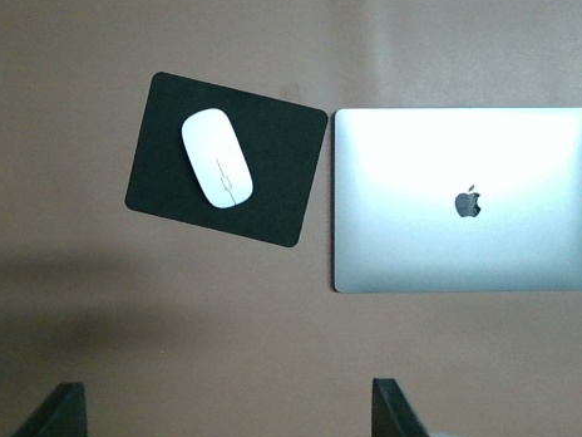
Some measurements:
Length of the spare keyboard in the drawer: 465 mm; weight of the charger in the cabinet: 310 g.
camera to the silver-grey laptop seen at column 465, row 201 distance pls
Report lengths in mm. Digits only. 565
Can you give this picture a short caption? Desk items seen from above
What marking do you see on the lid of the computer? There is a dark apple-shaped logo with a bite taken out of it.
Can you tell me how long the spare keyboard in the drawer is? The spare keyboard in the drawer is 465 mm long.
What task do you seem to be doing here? I seem to be positioned above a tabletop with my gripper empty, perhaps about to handle one of the items on it.
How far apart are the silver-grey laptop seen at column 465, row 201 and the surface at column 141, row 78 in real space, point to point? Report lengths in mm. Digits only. 396
